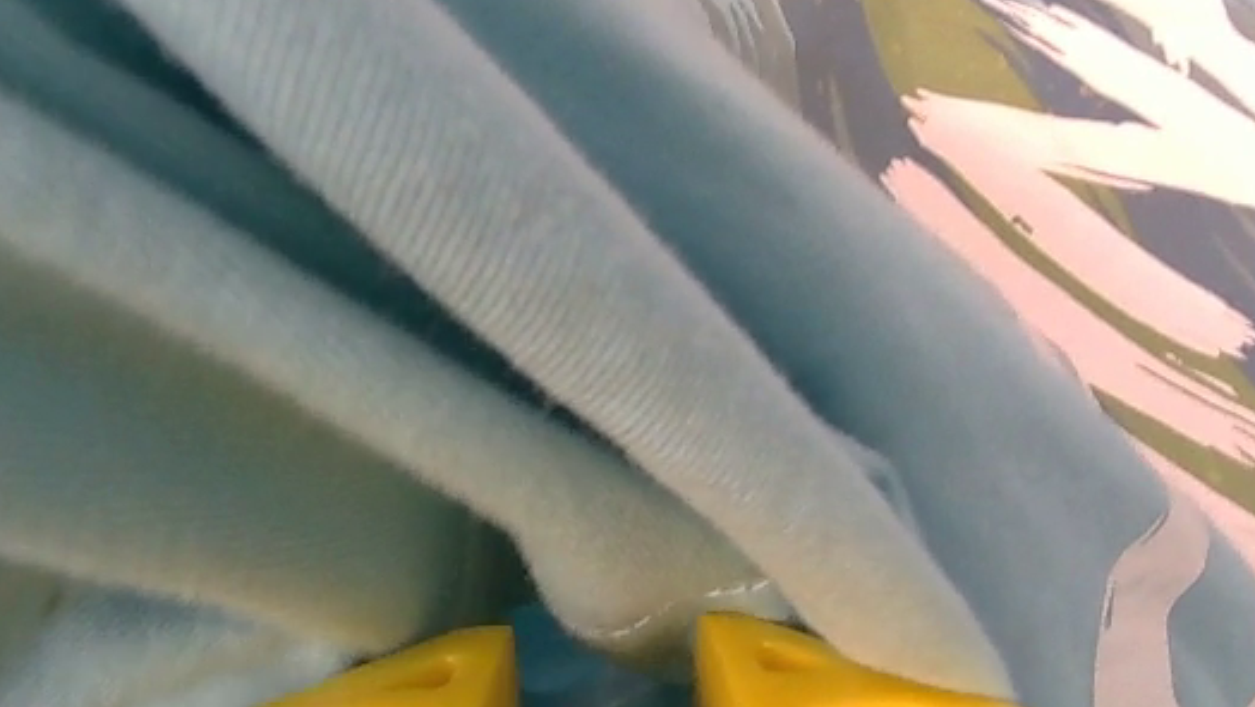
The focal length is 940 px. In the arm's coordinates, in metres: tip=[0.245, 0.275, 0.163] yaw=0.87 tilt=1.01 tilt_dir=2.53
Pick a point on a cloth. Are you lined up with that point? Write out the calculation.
Cloth: pixel (329, 248)
Spot straight below the gripper: (605, 664)
Gap right in the picture ≈ -0.012 m
Gap up in the picture ≈ 0.021 m
Picture right, in the arm's axes = (cos(yaw), sin(yaw)) = (cos(0.87), sin(0.87)) = (0.645, 0.764)
Picture up, in the arm's axes = (-sin(yaw), cos(yaw)) = (-0.764, 0.645)
Move = gap right * picture right + gap up * picture up = -0.012 * (0.645, 0.764) + 0.021 * (-0.764, 0.645) = (-0.024, 0.004) m
Target = tip + move = (0.245, 0.275) + (-0.024, 0.004) = (0.221, 0.279) m
Length of the move = sqrt((-0.024)^2 + 0.004^2) = 0.024 m
Lined up (within 0.02 m)? 0.024 >= 0.02, so no
